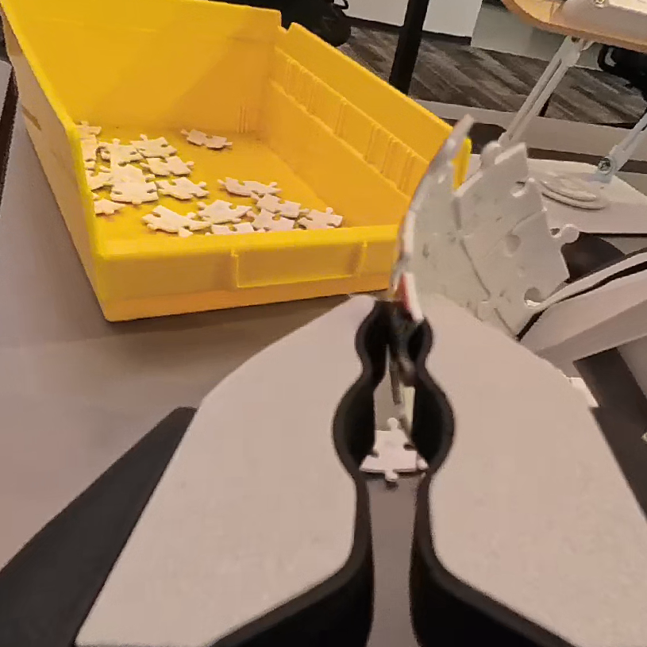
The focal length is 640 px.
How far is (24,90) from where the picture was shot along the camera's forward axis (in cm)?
43.8

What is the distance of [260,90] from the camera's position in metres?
0.583

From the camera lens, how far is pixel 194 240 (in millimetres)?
321

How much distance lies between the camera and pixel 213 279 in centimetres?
33.1

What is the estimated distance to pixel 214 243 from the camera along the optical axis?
1.055 feet

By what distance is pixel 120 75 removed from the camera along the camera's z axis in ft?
1.744

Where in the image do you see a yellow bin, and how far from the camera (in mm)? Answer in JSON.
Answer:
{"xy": [170, 51], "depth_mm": 539}

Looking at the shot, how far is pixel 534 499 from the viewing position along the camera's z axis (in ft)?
0.248
